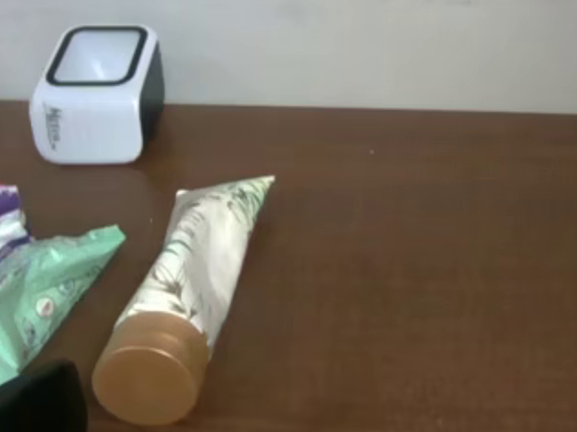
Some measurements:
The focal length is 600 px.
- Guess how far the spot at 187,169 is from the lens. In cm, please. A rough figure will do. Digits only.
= 52
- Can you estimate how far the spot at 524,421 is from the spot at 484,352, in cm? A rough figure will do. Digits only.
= 5
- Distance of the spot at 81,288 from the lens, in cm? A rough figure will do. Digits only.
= 38
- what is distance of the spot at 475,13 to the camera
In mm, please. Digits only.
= 549
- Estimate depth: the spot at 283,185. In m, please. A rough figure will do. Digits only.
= 0.50
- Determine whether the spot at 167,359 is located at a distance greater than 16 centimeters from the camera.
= Yep
